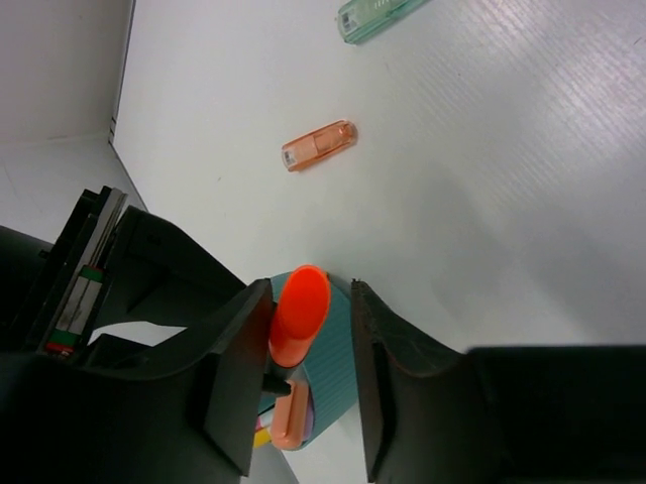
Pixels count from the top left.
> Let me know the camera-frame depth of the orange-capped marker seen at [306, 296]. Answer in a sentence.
The estimated depth of the orange-capped marker seen at [306, 296] from the camera is 0.127m.
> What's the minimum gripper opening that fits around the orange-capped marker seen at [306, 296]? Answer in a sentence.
The width of the orange-capped marker seen at [306, 296] is 0.016m.
